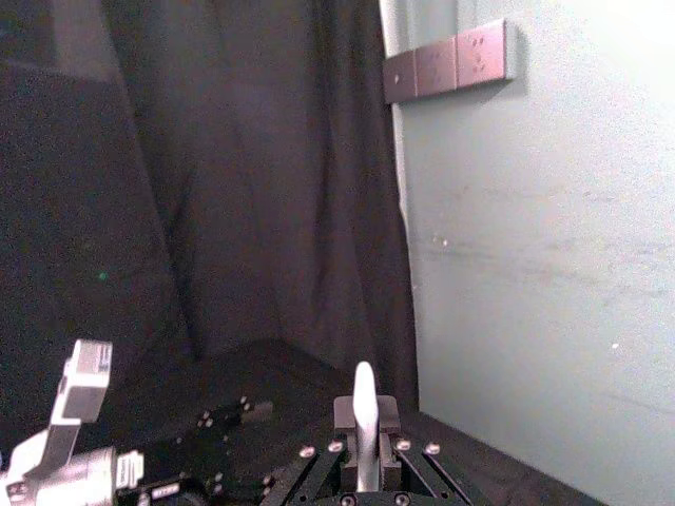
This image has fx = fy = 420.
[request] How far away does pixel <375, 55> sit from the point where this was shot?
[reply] 830 mm
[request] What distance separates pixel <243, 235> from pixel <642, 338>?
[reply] 713 mm
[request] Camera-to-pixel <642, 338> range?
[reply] 633 mm
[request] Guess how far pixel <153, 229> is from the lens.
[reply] 744 mm
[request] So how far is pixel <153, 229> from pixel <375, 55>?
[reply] 548 mm
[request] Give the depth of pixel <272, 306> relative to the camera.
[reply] 911 mm
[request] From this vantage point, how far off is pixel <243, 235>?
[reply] 841 mm
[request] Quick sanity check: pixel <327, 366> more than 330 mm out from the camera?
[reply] Yes
